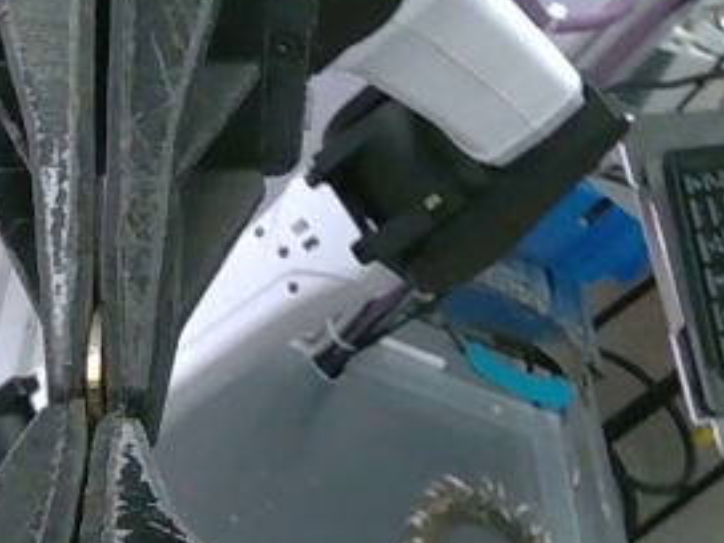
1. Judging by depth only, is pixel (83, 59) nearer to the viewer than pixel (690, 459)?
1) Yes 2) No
1) Yes
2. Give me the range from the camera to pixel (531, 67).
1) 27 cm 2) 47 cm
2) 47 cm
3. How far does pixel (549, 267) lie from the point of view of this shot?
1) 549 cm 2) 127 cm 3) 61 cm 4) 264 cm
2) 127 cm
